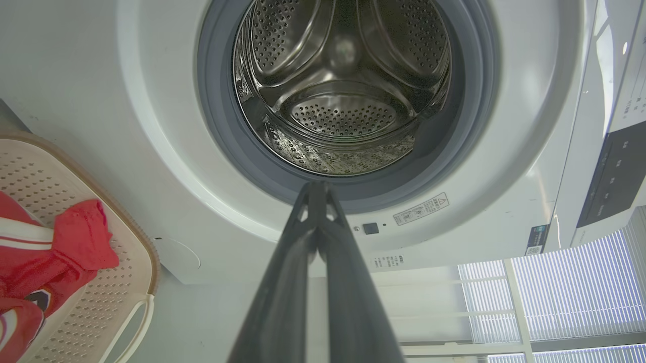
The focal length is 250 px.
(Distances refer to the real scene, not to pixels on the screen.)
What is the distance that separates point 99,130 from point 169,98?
12.2cm

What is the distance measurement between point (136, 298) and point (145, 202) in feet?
0.492

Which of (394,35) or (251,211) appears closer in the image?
(251,211)

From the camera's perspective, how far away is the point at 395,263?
419 mm

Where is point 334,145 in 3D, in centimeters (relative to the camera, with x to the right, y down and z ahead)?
(4.2, -8.9, 76.6)

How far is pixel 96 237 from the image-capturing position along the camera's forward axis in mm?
337

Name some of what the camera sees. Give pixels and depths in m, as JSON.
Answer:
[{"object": "basket", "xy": [126, 282], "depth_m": 0.384}]

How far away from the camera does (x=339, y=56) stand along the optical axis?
0.633 m

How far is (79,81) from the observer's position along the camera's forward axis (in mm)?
297

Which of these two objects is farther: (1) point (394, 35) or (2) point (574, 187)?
(1) point (394, 35)

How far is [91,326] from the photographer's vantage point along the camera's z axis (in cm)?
34.0

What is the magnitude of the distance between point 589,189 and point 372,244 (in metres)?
0.304

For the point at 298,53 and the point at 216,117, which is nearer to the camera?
the point at 216,117

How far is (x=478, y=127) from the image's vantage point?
28.6 centimetres

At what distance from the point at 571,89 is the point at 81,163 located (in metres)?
0.655

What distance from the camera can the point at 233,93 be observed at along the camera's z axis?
37.4 cm

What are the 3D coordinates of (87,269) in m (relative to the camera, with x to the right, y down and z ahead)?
(-0.329, 0.135, 0.334)

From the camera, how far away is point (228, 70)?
1.095 feet
